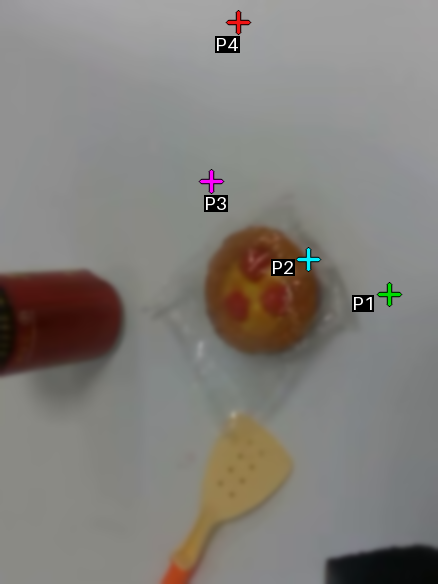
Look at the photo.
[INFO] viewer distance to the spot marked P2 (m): 0.403
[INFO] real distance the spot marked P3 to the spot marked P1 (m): 0.138
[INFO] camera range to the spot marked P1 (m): 0.377
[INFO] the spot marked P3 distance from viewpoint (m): 0.442
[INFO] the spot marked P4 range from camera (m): 0.426
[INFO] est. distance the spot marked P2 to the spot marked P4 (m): 0.155
